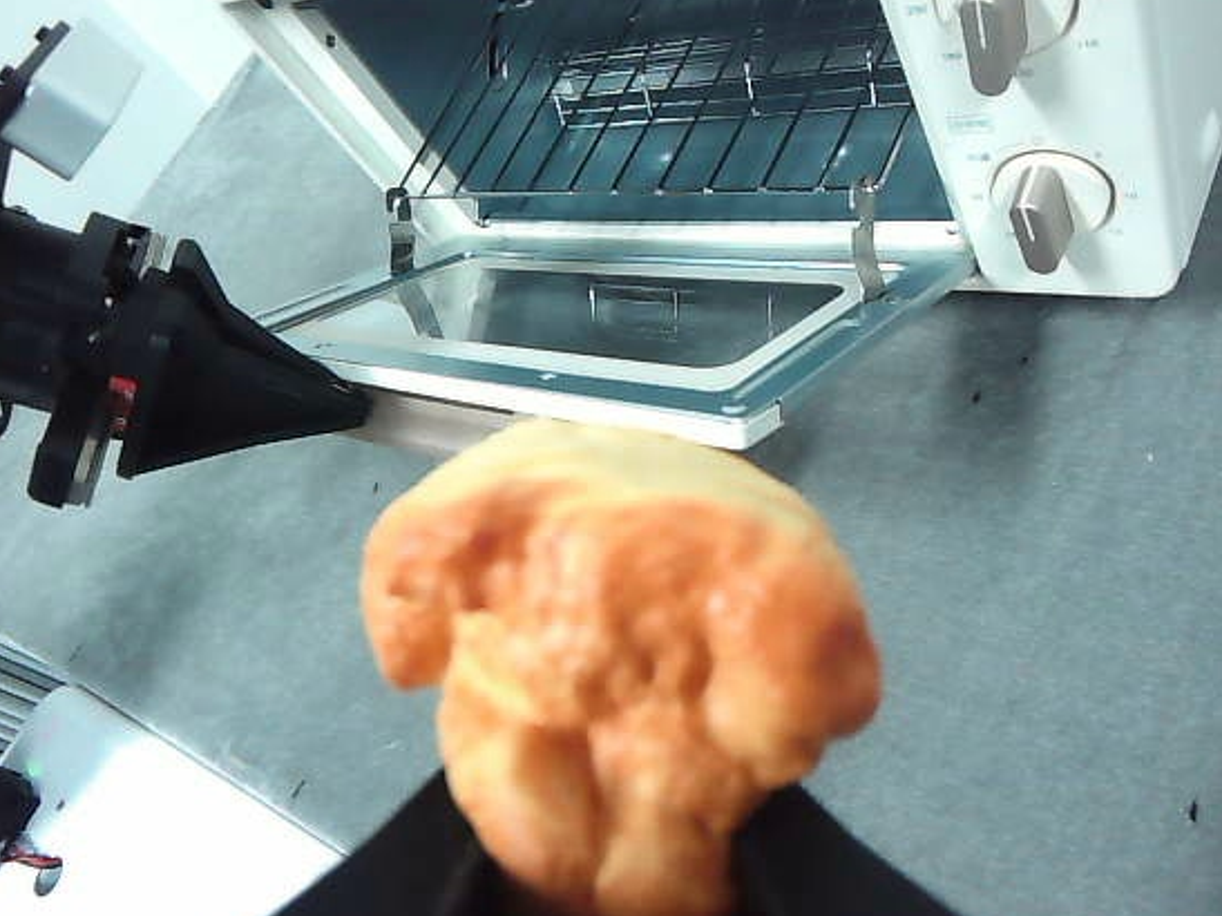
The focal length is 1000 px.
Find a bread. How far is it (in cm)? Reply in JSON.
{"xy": [624, 684], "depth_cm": 8.1}
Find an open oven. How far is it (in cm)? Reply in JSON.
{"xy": [1035, 83], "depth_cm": 28.4}
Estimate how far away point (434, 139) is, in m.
0.501
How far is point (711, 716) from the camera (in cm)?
8.1
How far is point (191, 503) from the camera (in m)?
0.606
